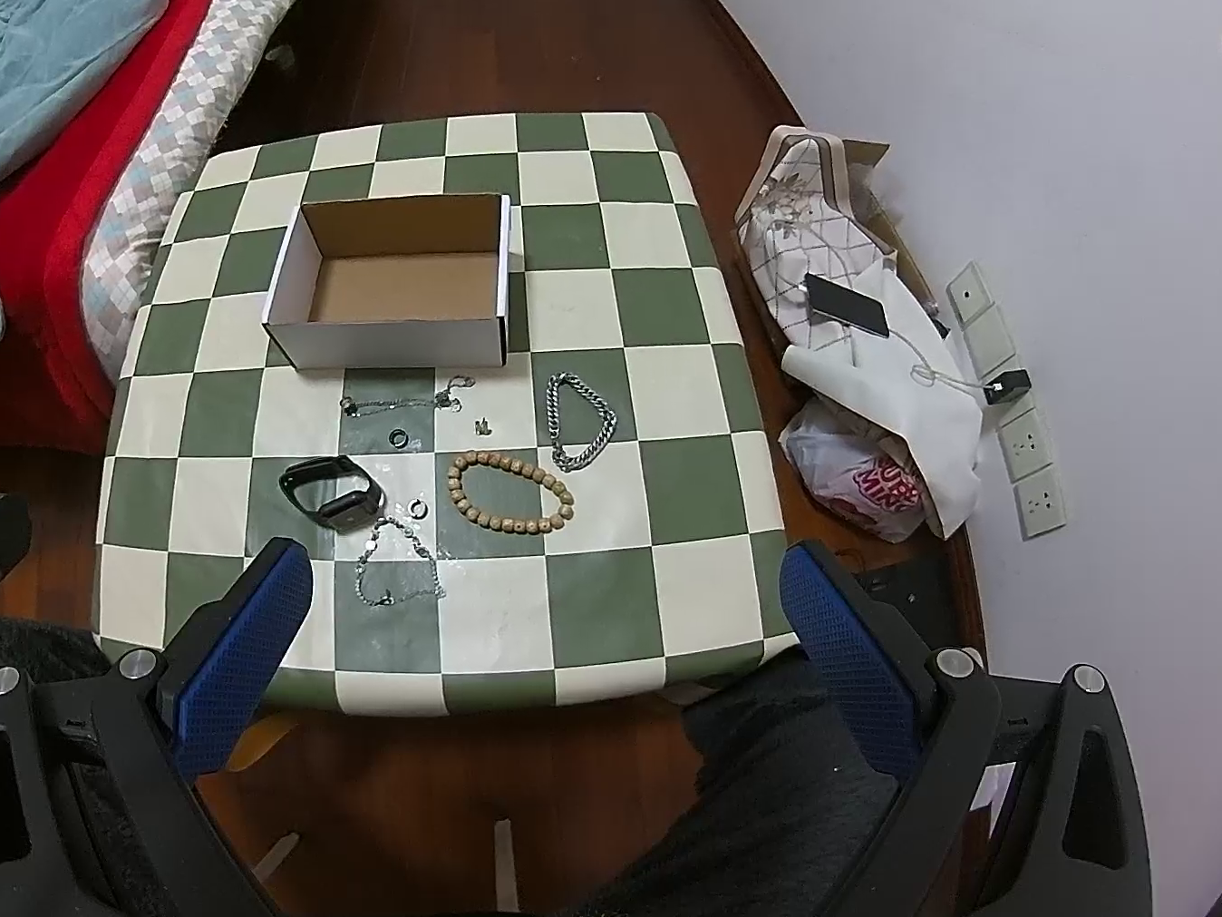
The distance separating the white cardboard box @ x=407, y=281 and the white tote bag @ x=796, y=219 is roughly 0.684 m.
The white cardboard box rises 0.069 m from the table.
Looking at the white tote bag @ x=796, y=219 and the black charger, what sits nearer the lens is the black charger.
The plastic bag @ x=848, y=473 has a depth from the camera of 0.739 m.
